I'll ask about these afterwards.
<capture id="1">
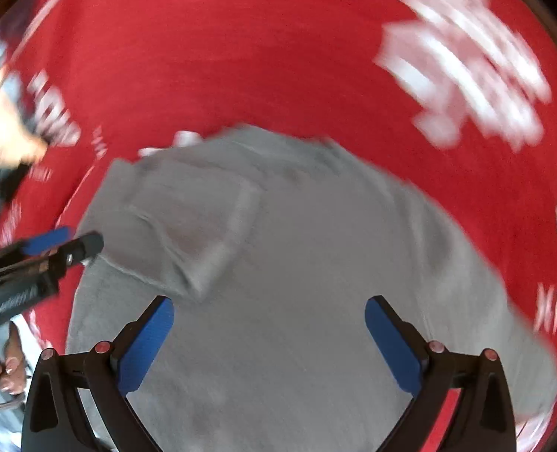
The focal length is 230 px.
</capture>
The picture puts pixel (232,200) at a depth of 244 millimeters.
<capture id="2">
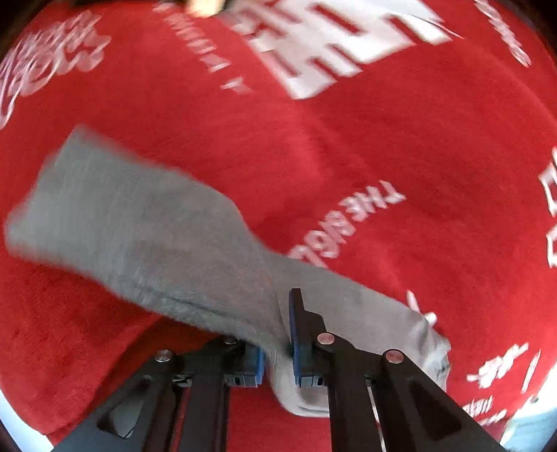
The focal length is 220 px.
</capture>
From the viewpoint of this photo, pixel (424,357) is 254 millimeters away.
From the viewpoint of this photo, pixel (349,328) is 182 millimeters away.
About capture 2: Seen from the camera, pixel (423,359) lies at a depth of 253 millimeters.
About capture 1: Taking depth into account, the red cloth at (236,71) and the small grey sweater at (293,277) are 236 millimeters apart.
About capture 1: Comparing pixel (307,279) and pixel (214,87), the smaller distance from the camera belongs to pixel (307,279).
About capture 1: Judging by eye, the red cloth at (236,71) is 222 millimeters from the camera.
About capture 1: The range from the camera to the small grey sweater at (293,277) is 207 millimeters.
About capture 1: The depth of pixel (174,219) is 245 millimeters.
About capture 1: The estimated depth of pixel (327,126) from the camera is 252 millimeters.
